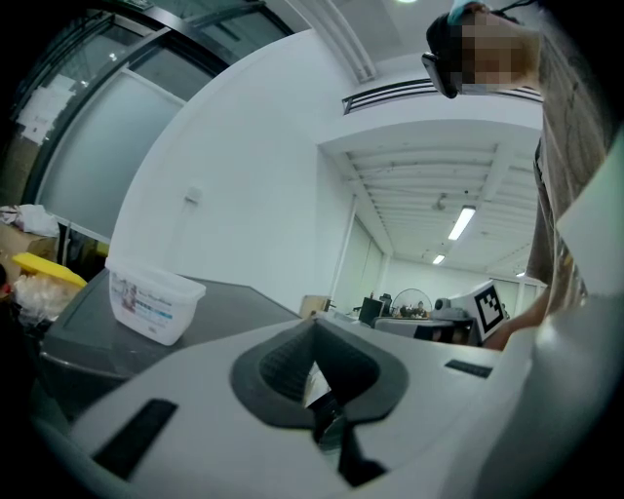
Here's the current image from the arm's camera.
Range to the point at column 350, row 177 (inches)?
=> 79.0
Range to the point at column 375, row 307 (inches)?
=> 103.2
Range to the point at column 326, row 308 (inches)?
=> 76.3
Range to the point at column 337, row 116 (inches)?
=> 64.3
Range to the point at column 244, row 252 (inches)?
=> 41.6
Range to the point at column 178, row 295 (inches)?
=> 5.8
